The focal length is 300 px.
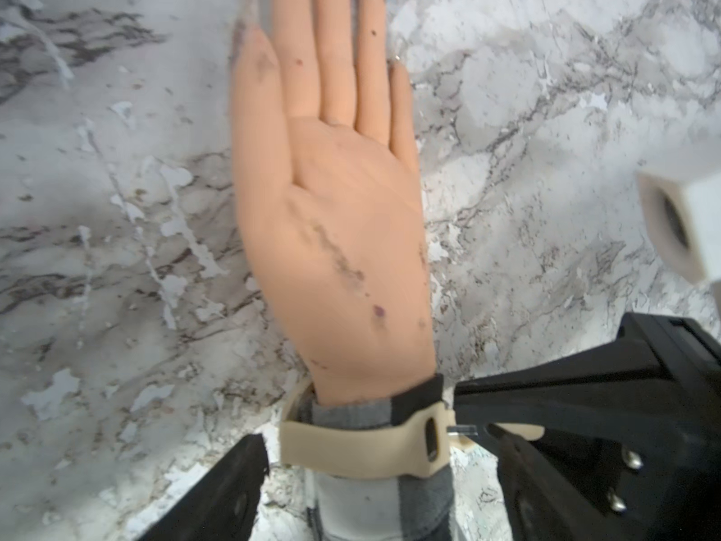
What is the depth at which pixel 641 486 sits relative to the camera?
9.3 cm

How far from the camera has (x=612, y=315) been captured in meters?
0.22

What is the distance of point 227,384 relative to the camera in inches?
5.08

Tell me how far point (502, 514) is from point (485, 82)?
24.6cm

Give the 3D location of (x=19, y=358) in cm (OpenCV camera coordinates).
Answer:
(-11.4, 2.7, 10.8)

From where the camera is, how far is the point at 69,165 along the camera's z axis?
11.3 cm

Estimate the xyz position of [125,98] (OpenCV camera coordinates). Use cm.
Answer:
(-8.7, -5.9, 11.9)

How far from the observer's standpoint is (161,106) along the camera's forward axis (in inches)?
4.83

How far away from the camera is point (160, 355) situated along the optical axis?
0.12m

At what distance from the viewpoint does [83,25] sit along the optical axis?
0.378ft

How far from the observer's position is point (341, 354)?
0.11 m

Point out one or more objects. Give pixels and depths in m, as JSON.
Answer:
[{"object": "beige-strapped watch", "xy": [354, 445], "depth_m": 0.102}]

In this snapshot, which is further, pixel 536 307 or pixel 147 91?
pixel 536 307

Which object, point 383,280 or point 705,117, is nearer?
point 383,280

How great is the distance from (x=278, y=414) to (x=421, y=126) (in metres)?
0.15

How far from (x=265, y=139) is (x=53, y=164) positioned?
0.08 metres

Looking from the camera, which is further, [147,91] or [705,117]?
[705,117]

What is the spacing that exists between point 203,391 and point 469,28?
22.6cm
